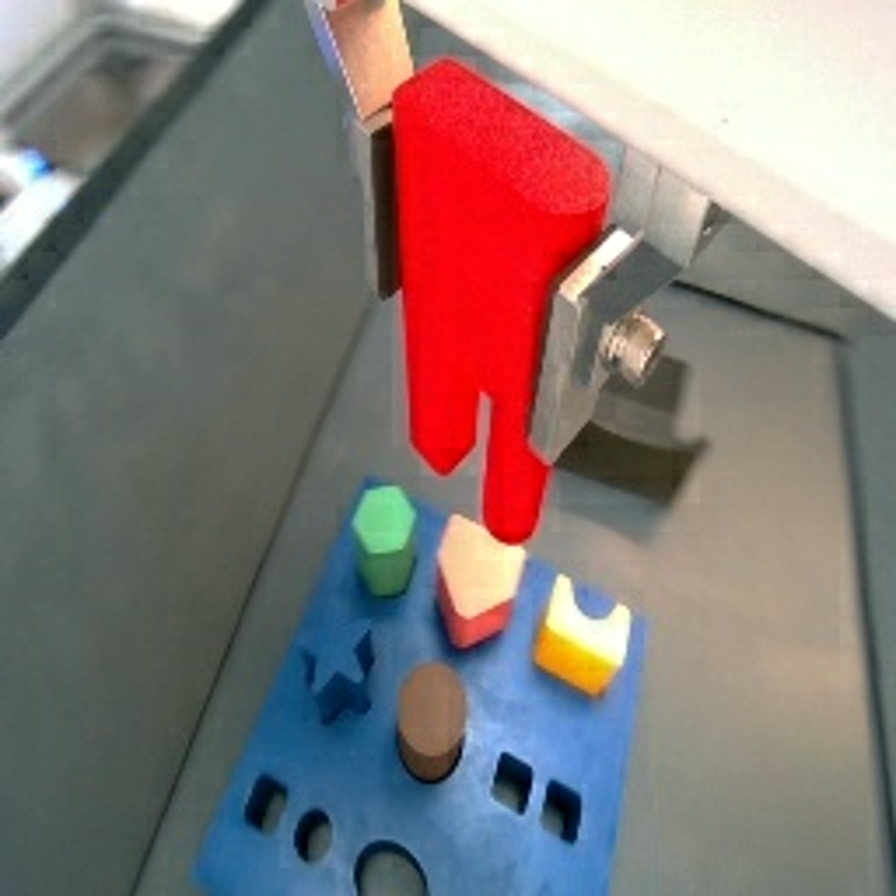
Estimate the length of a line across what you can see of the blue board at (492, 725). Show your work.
Real span ≈ 23.6 cm
Opposite edges: (273, 692), (629, 747)
Span in pixels = √((629 - 273)² + (747 - 692)²) = 360 px
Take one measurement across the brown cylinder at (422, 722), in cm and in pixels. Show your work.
Real span ≈ 3.6 cm
Opposite edges: (400, 722), (463, 722)
Span in pixels = 463 - 400 = 63 px
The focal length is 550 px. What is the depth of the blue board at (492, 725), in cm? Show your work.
Depth = focal length × real span / span in pixels = 550 × 23.6 / 360 = 36.1 cm
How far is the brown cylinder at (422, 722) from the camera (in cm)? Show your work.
Depth = focal length × real span / span in pixels = 550 × 3.6 / 63 = 31.4 cm
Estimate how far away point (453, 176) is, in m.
0.12
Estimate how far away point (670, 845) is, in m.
0.38
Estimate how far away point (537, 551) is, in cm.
47.0
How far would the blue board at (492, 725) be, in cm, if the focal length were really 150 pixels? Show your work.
Depth = focal length × real span / span in pixels = 150 × 23.6 / 360 = 9.8 cm
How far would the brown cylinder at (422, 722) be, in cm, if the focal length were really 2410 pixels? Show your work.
Depth = focal length × real span / span in pixels = 2410 × 3.6 / 63 = 137.7 cm
